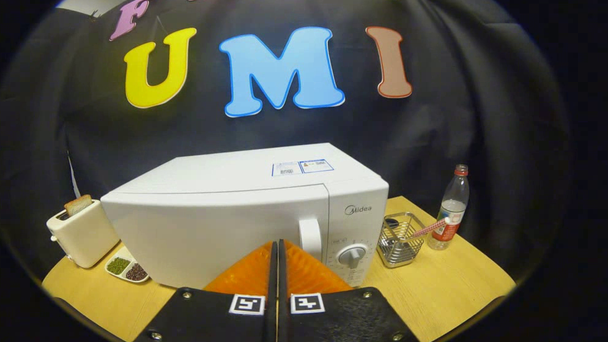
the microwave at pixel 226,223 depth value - 19.0 cm
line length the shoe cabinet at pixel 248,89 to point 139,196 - not in frame
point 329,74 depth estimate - 51.6 cm
